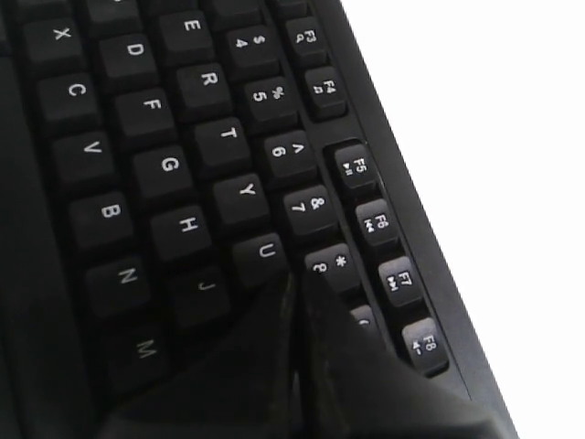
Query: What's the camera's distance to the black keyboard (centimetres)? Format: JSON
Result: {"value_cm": 13.1}
